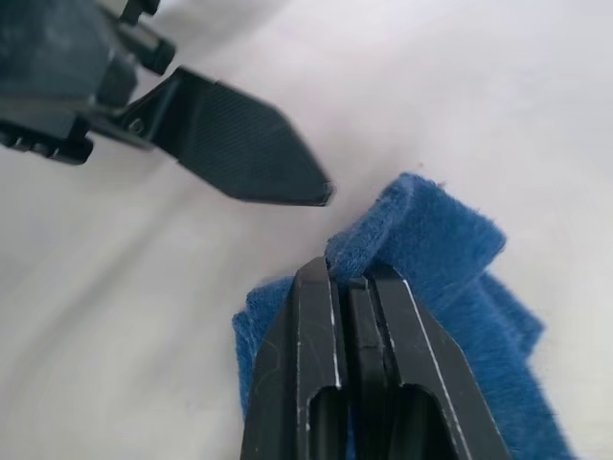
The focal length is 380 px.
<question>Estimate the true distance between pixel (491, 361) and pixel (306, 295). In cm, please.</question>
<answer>6.6cm.</answer>
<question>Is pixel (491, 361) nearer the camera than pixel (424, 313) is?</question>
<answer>No.</answer>
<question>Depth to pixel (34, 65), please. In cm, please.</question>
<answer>6.6cm.</answer>
